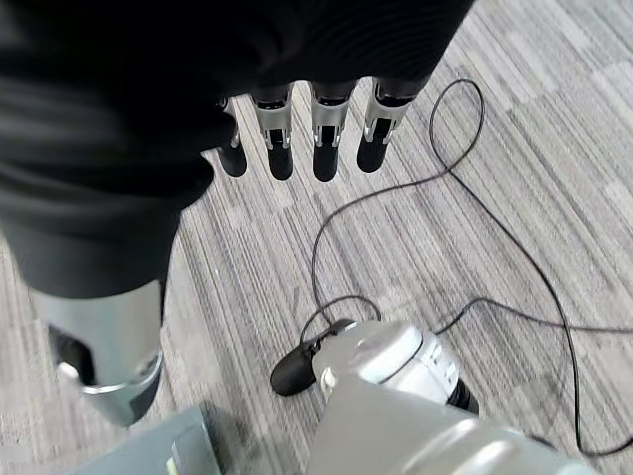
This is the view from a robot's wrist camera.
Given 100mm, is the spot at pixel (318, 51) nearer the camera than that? Yes.
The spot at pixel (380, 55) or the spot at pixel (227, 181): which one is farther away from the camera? The spot at pixel (227, 181).
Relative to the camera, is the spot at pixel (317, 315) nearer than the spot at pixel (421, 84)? No.
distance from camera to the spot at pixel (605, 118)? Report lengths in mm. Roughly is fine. 616mm.
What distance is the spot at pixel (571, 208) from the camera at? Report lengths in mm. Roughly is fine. 577mm.
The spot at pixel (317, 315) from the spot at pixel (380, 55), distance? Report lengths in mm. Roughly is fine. 523mm.
